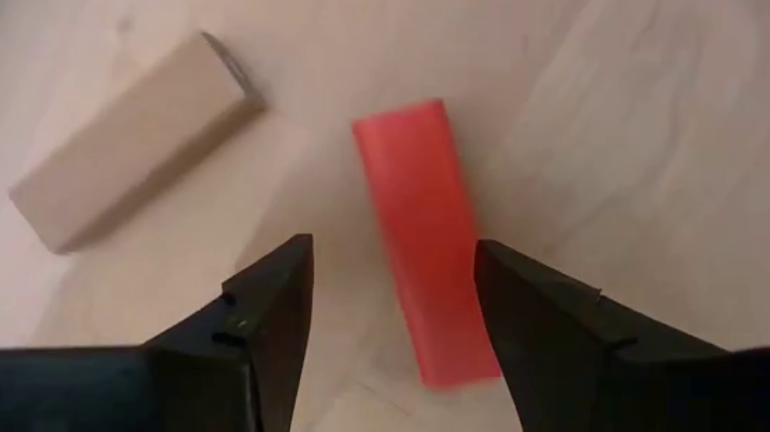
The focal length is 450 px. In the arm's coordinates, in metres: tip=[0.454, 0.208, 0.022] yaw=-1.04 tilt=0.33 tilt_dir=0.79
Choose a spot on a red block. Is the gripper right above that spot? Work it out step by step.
Red block: pixel (425, 235)
Where the gripper would land: (401, 260)
Offset right in the picture ≈ 0.006 m
Offset up in the picture ≈ 0.007 m
Picture right, in the arm's axes = (cos(yaw), sin(yaw)) = (cos(-1.04), sin(-1.04)) = (0.506, -0.862)
Picture up, in the arm's axes = (-sin(yaw), cos(yaw)) = (0.862, 0.506)
Move = offset right × picture right + offset up × picture up = 0.006 × (0.506, -0.862) + 0.007 × (0.862, 0.506) = (0.009, -0.002) m
Goal = tip + move = (0.454, 0.208) + (0.009, -0.002) = (0.463, 0.206) m
Length of the move = √(0.009² + (-0.002)²) = 0.009 m
Lined up (within 0.02 m)? 0.009 < 0.02, so yes
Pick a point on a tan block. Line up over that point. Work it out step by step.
Tan block: pixel (133, 138)
Where the gripper would land: (401, 260)
Offset right in the picture ≈ -0.073 m
Offset up in the picture ≈ 0.032 m
Picture right, in the arm's axes = (cos(yaw), sin(yaw)) = (cos(-1.04), sin(-1.04)) = (0.506, -0.862)
Picture up, in the arm's axes = (-sin(yaw), cos(yaw)) = (0.862, 0.506)
Move = offset right × picture right + offset up × picture up = -0.073 × (0.506, -0.862) + 0.032 × (0.862, 0.506) = (-0.009, 0.079) m
Goal = tip + move = (0.454, 0.208) + (-0.009, 0.079) = (0.445, 0.287) m
Length of the move = √((-0.009)² + 0.079²) = 0.080 m
Already lined up (within 0.02 m)? 0.080 ≥ 0.02, so no
